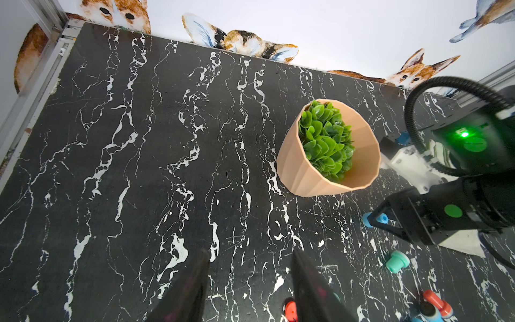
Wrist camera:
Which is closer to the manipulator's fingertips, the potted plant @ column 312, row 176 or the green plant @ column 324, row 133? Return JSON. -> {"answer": "potted plant"}
